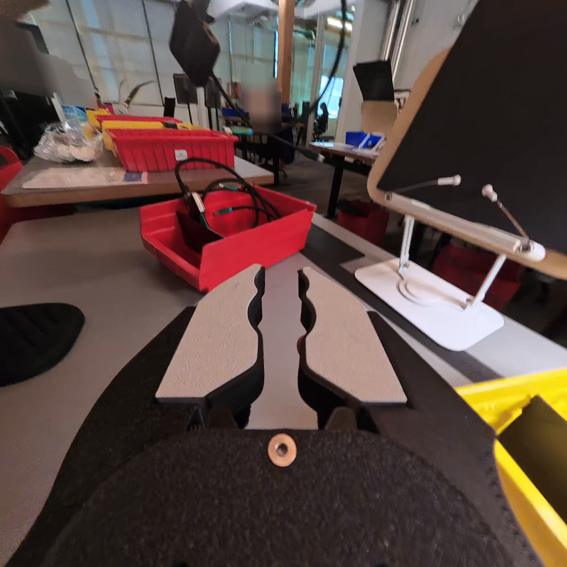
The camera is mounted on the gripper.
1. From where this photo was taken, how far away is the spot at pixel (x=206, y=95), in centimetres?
306.3 centimetres
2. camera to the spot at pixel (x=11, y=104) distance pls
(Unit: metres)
1.970 metres
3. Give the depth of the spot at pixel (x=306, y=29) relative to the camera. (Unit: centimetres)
482.4 centimetres
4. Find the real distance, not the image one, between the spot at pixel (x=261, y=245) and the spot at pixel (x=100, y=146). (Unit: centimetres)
102.7 centimetres
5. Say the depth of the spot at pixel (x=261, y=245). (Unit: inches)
17.1 inches
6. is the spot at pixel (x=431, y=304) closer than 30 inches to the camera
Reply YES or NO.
YES
